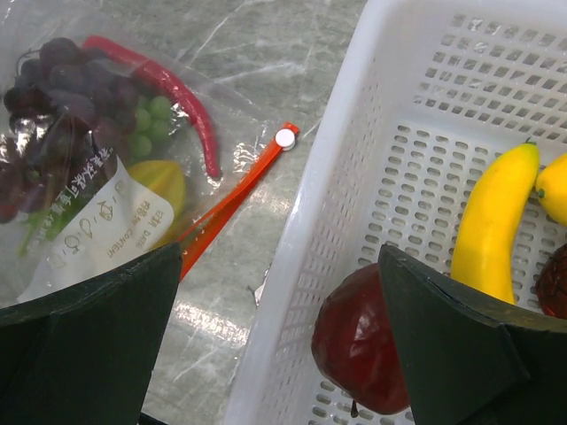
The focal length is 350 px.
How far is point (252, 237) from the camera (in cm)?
28.2
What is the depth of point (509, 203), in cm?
23.3
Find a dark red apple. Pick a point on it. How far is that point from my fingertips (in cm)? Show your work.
Where the fingertips would meet: at (278, 253), depth ≈ 14.9 cm
Dark red apple: at (362, 345), depth ≈ 19.1 cm
Forward = object depth - fingertip depth = 19.1 - 14.9 = 4.2 cm
Right of the fingertips ≈ 4.5 cm
Down from the fingertips ≈ 5.6 cm
Total distance = √(forward² + right² + down²) = √(4.2² + 4.5² + 5.6²) = 8.3 cm
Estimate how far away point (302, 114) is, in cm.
29.8
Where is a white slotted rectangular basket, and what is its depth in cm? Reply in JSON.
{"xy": [328, 204], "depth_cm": 19.1}
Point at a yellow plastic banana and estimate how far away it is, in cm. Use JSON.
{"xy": [496, 220], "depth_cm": 23.1}
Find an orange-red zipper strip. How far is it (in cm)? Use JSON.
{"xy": [234, 209], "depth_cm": 28.7}
